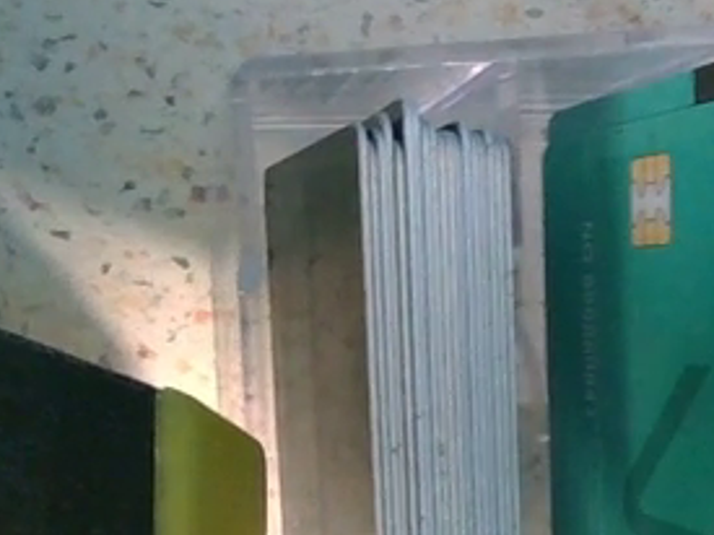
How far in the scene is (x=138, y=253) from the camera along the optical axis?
0.180m

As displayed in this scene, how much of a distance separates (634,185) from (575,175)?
0.015 m

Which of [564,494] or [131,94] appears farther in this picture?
[131,94]

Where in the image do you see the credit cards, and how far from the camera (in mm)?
[689,458], 112 mm

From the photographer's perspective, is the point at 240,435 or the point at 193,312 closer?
the point at 240,435

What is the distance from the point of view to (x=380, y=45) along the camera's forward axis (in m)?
0.172

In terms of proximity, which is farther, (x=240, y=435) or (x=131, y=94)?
(x=131, y=94)

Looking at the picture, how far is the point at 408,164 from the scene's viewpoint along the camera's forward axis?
0.331ft

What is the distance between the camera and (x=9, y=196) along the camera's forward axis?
18.4cm

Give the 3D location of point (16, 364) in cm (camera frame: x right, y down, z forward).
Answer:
(-2.8, 0.8, 9.1)

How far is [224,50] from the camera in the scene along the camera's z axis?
0.177 metres

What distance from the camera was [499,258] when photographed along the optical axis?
0.104 m

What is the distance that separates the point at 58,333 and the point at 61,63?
0.045 m

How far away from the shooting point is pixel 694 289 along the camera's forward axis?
0.357 ft

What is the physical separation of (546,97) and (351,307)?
6.6cm

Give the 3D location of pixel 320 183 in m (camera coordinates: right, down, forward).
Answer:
(-0.004, -0.010, 0.127)

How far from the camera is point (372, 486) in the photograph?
117mm
